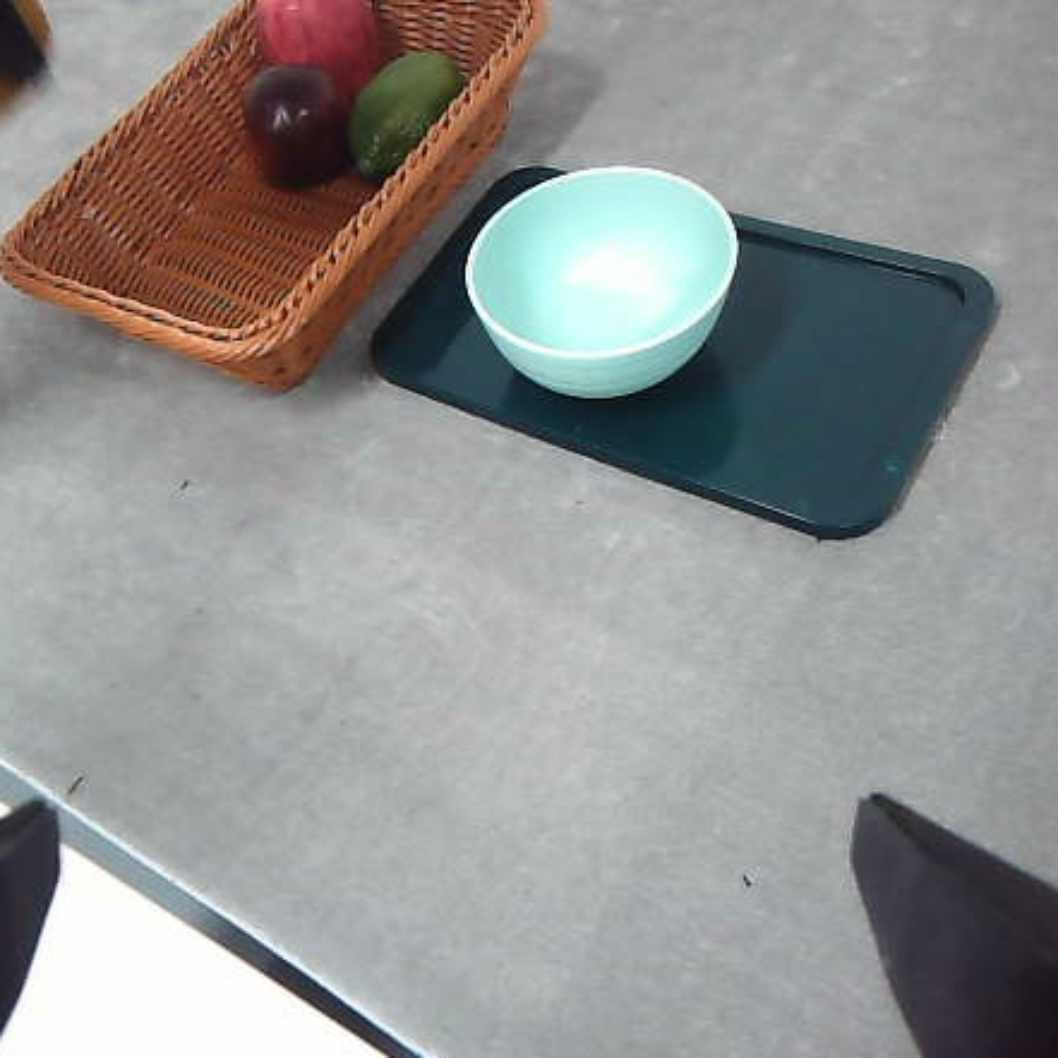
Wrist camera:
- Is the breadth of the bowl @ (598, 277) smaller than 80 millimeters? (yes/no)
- no
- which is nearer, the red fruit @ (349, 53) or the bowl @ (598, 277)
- the bowl
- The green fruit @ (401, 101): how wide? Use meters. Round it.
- 0.04 meters
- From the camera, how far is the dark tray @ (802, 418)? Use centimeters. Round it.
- 49 centimeters
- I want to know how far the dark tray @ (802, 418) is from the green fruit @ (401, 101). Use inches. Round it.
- 11 inches
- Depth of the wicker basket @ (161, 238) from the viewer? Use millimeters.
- 624 millimeters
